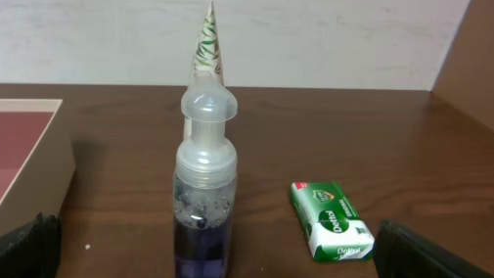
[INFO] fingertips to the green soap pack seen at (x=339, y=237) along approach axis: 0.144 meters.
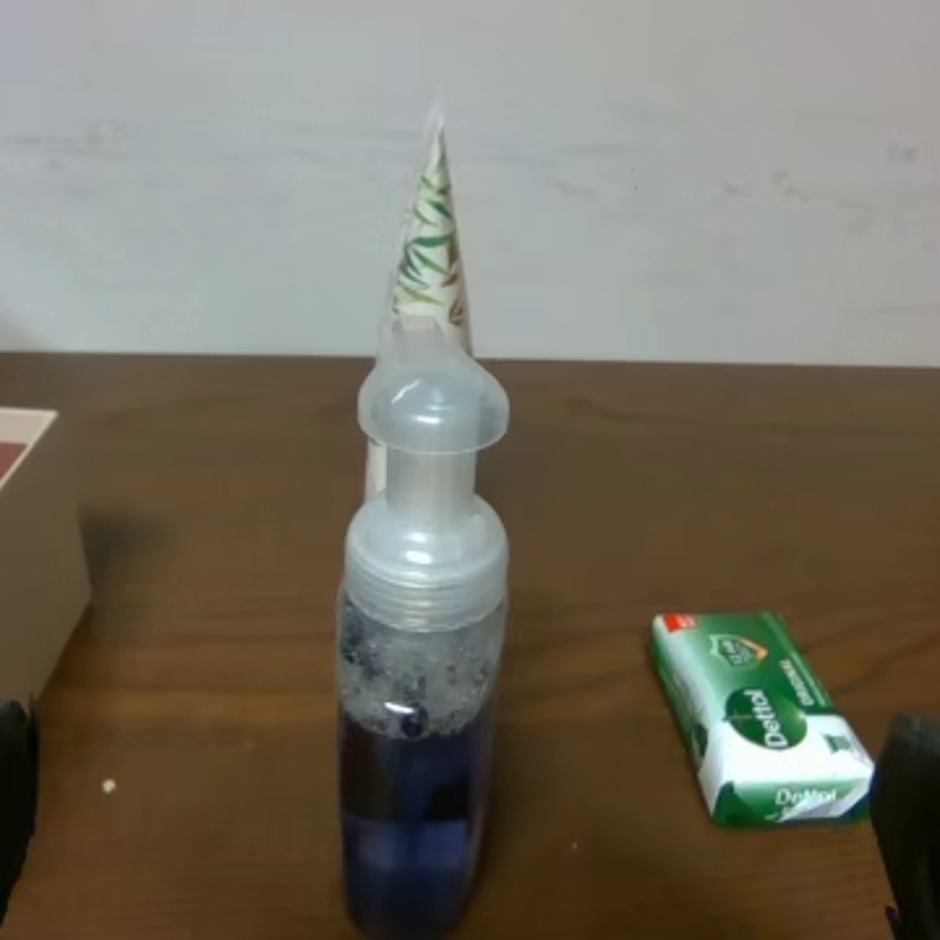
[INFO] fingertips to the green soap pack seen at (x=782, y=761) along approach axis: 0.144 meters.
